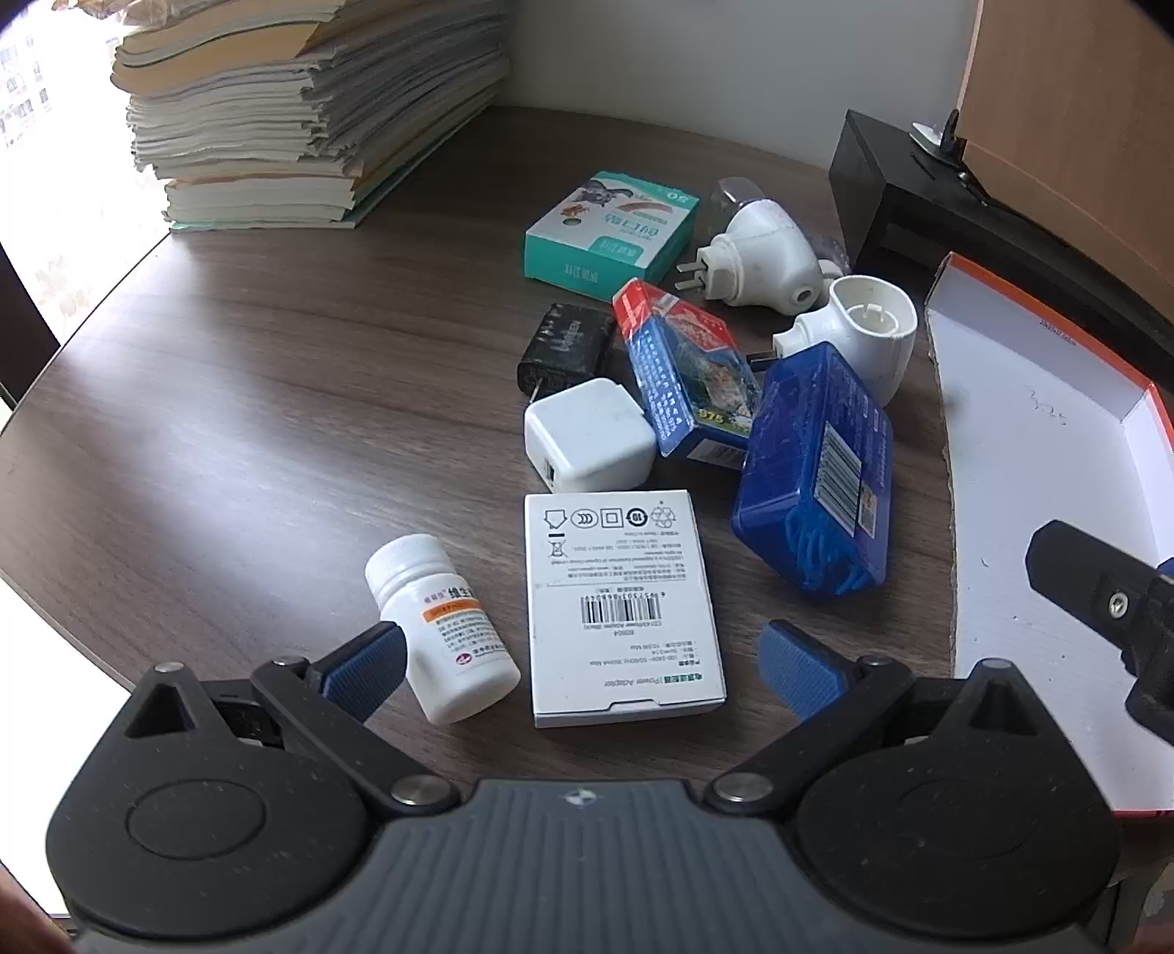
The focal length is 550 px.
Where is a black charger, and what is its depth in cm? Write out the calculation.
Location: (566, 353)
Edges: (529, 344), (606, 362)
Apparent size = sqrt((606 - 529)^2 + (362 - 344)^2) = 79 px
Actual size ≈ 3.5 cm
Distance from the camera = focal length * actual size / apparent size = 550 * 3.5 / 79 = 24.4 cm
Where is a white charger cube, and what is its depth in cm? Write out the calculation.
Location: (588, 437)
Edges: (524, 438), (654, 432)
Apparent size = sqrt((654 - 524)^2 + (438 - 432)^2) = 130 px
Actual size ≈ 5.0 cm
Distance from the camera = focal length * actual size / apparent size = 550 * 5.0 / 130 = 21.2 cm
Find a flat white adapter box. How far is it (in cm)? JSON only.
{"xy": [624, 610], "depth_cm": 16.5}
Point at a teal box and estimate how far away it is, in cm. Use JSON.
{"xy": [610, 228], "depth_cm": 27.5}
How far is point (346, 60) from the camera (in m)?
0.23
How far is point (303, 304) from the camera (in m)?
0.28
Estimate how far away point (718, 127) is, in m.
0.45
